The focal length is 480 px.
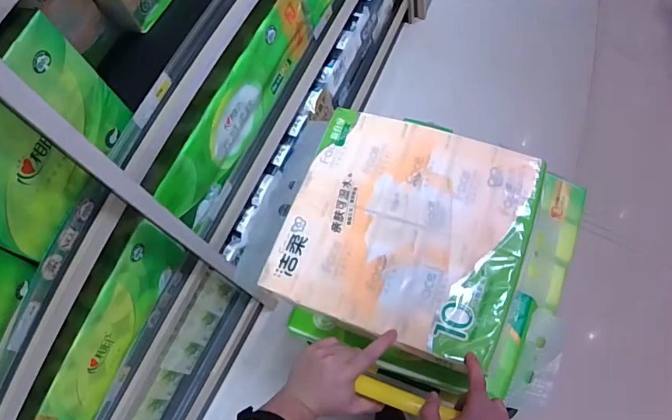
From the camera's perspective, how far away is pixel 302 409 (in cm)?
50.8

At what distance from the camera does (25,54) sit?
0.460m

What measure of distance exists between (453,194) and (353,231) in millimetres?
134

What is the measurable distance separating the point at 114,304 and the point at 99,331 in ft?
0.193

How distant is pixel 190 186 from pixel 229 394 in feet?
2.337

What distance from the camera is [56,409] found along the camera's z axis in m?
0.740

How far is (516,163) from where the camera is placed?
59.0 cm

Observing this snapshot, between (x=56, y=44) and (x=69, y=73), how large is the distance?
5.0 cm

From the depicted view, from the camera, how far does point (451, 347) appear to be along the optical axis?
524 mm

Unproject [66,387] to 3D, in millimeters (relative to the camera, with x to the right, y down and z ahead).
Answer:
(-495, 340, 752)

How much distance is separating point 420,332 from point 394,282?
0.222 feet

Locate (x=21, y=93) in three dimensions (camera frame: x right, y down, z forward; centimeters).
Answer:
(-33.0, -12.8, 42.1)

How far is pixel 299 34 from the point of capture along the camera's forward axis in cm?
112.8

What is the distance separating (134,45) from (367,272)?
2.088 feet

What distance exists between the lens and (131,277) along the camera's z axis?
2.787 feet

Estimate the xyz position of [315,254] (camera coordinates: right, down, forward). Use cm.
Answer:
(-2.5, 5.5, 60.1)

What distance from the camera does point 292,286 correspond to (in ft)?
1.940

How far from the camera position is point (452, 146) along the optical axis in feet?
2.027
